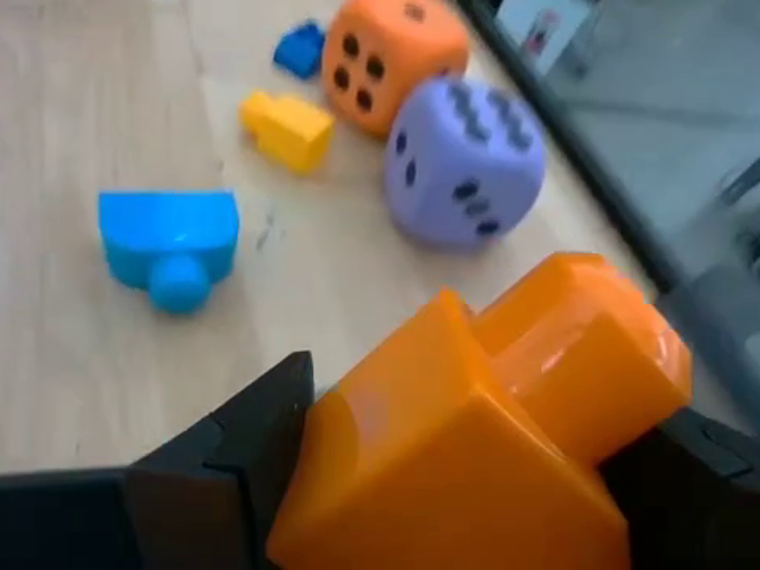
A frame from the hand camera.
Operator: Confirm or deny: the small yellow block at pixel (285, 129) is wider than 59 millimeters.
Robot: No
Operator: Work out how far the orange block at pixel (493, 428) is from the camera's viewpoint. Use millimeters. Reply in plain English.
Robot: In this image, the depth of the orange block at pixel (493, 428) is roughly 63 millimeters.
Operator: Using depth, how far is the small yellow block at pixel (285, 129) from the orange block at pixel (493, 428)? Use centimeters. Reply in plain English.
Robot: From the small yellow block at pixel (285, 129) to the orange block at pixel (493, 428) it is 28.8 centimeters.
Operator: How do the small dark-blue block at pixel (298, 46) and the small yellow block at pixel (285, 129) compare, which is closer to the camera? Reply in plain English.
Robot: The small dark-blue block at pixel (298, 46) and the small yellow block at pixel (285, 129) differ in depth, and the closer of them is the small yellow block.
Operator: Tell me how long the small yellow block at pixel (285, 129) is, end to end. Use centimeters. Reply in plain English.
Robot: A ruler laid along the small yellow block at pixel (285, 129) would read about 6.0 centimeters.
